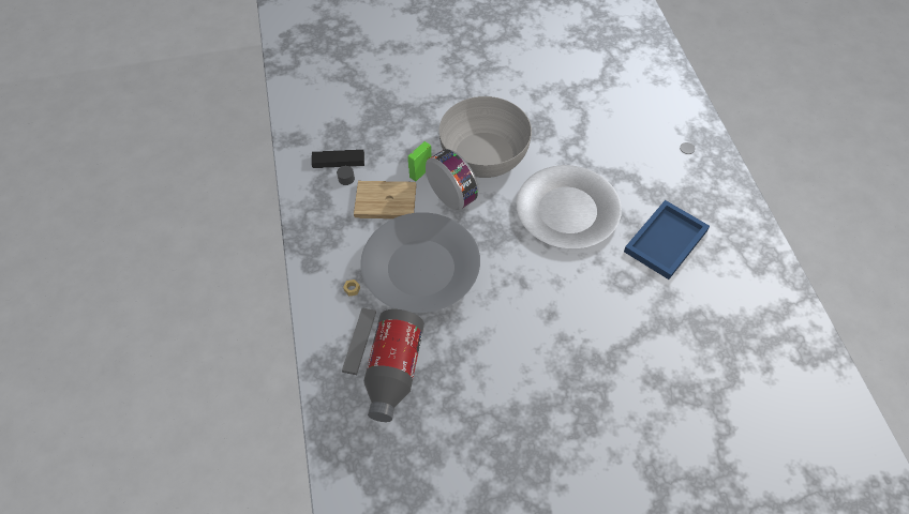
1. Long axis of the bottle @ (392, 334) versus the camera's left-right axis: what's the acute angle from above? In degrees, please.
81
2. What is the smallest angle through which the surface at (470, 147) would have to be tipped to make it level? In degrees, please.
0
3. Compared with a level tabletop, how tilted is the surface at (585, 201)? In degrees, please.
0
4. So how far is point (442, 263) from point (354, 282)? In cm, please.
12.3
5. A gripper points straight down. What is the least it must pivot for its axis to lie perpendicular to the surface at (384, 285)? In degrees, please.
28
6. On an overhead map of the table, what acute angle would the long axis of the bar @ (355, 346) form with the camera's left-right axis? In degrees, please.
78
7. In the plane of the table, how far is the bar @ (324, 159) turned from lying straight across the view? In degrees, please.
3
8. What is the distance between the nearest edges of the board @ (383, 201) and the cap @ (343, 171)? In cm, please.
1.0
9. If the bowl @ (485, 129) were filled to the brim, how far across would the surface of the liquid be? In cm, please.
13.3
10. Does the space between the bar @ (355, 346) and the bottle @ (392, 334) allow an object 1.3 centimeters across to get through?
Yep.
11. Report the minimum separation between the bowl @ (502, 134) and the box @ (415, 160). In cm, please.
1.4
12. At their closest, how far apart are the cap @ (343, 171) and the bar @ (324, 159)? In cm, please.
1.2
